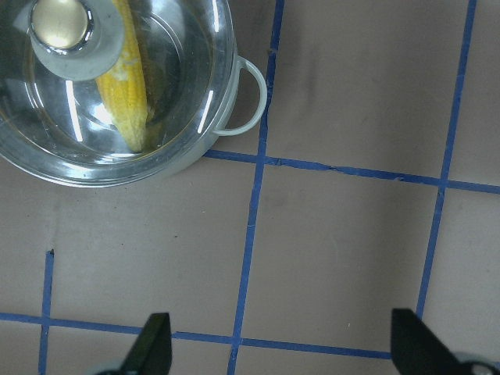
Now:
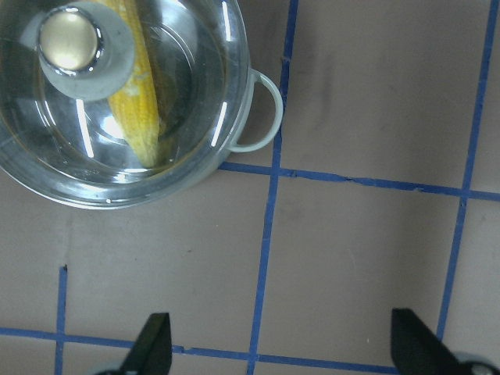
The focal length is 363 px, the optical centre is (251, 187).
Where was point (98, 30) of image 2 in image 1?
[88, 12]
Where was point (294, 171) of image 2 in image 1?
[279, 159]
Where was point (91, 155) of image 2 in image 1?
[80, 139]
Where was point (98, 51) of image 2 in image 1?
[88, 32]
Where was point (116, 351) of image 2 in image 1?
[103, 335]
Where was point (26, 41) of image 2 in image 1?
[19, 25]
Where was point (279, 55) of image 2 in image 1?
[266, 47]
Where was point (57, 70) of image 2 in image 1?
[48, 49]
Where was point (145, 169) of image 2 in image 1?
[133, 154]
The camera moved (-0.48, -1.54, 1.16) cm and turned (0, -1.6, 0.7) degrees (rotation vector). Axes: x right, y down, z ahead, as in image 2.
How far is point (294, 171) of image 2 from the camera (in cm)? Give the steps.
Match in image 1: (279, 159)
Lens distortion: small
Corrected for the turn = (279, 159) rotated by (0, 1.6, -0.7) degrees = (289, 159)
Disparity in y = 159 - 171 = -12 px
Pixels from centre = 159 - 187 = -28 px
Depth = (focal length × move down - pixels from centre × move ahead) / disparity = (363 × (-1.54) - (-28) × 1.16) / (-12) = (-559.02 - (-32.48)) / (-12) = -526.54 / (-12) = 43.9 cm
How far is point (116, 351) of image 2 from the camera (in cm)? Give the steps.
Match in image 1: (103, 335)
Lens distortion: small
Corrected for the turn = (103, 335) rotated by (0, 1.6, -0.7) degrees = (116, 335)
Disparity in y = 335 - 351 = -16 px
Pixels from centre = 335 - 187 = 148 px
Depth = (focal length × move down - pixels from centre × move ahead) / disparity = (363 × (-1.54) - 148 × 1.16) / (-16) = (-559.02 - 171.68) / (-16) = -730.7 / (-16) = 45.7 cm
